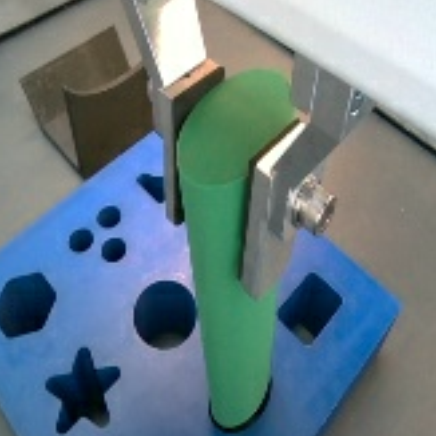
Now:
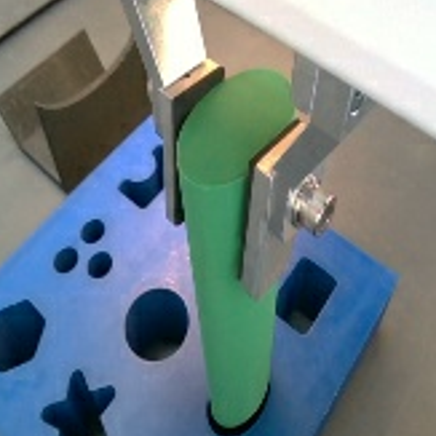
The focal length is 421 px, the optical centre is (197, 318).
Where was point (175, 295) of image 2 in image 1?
[185, 289]
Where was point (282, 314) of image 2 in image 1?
[287, 322]
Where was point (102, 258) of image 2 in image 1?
[116, 244]
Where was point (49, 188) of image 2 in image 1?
[67, 171]
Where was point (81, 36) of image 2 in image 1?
[110, 31]
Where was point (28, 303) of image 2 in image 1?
[40, 276]
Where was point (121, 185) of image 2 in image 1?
[140, 178]
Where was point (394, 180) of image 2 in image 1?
[403, 215]
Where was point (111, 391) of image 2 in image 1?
[116, 372]
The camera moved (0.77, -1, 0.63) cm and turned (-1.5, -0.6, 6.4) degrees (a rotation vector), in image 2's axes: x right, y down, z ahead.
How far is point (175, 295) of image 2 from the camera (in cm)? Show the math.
In image 1: (185, 289)
Lens distortion: small, but non-square pixels can throw off triangulation
Estimated depth ≈ 29.4 cm
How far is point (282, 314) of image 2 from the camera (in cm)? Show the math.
In image 1: (287, 322)
Lens distortion: small
With the camera's turn undone = (287, 322) rotated by (1.5, 0.6, -6.4) degrees = (291, 301)
Parallax in y = 301 - 314 = -13 px
Pixels from centre = 301 - 318 = -17 px
Depth = (focal length × move down - pixels from centre × move ahead) / parallax = (421 × (-1) - (-17) × 0.63) / (-13) = (-421 - (-10.71)) / (-13) = -410.29 / (-13) = 31.6 cm
